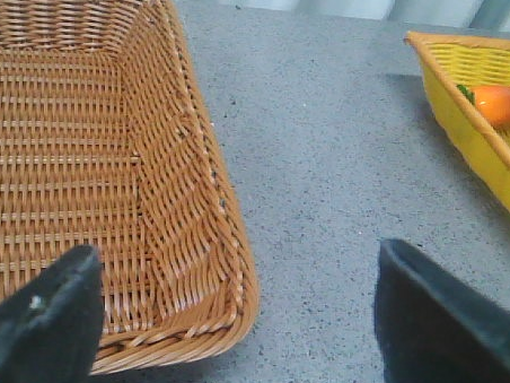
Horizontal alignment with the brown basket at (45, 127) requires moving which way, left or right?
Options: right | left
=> left
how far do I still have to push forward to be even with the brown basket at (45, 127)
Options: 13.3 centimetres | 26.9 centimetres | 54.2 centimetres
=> 26.9 centimetres
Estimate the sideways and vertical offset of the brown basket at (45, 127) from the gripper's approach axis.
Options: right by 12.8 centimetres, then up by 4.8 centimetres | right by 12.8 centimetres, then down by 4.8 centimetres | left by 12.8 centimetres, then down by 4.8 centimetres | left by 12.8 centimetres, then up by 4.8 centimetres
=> left by 12.8 centimetres, then down by 4.8 centimetres
